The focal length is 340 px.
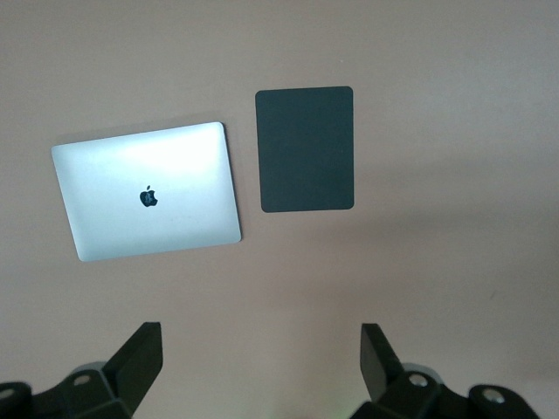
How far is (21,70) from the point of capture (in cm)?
56.8

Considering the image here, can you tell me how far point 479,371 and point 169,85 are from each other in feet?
2.589

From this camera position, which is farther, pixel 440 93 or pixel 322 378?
pixel 322 378

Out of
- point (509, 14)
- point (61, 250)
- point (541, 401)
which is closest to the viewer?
point (509, 14)

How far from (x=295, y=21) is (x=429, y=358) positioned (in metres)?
0.664

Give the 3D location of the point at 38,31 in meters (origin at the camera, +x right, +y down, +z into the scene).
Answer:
(-0.403, -0.301, 0.557)

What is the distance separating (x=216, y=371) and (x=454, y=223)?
536mm

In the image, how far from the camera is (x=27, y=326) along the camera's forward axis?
0.656m

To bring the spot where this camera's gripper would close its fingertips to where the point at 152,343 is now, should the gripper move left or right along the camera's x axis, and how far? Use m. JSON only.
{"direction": "left", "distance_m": 0.044}

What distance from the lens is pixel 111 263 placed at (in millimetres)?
630

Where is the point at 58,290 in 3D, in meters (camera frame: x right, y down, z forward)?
(-0.428, 0.147, 0.641)

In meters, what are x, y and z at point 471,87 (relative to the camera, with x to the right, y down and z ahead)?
(0.318, -0.211, 0.565)

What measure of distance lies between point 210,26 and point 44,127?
0.338 meters

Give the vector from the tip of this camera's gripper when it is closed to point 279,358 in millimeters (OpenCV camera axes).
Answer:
(4, 223, 498)

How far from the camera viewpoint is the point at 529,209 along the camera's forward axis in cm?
60.2

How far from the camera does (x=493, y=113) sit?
0.572 m

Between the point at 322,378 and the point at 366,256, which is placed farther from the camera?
the point at 322,378

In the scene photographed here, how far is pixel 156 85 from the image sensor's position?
57.0 cm

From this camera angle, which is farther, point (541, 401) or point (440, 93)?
point (541, 401)

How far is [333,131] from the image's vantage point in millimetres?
578

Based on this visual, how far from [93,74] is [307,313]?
56.8cm

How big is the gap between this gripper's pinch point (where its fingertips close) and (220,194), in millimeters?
450

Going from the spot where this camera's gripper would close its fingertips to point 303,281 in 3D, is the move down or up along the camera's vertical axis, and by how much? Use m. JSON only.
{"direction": "down", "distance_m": 0.065}

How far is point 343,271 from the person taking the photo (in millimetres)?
627

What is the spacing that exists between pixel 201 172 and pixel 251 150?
95mm

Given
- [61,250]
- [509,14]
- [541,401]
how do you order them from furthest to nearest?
[541,401] → [61,250] → [509,14]

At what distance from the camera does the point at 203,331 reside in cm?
65.3
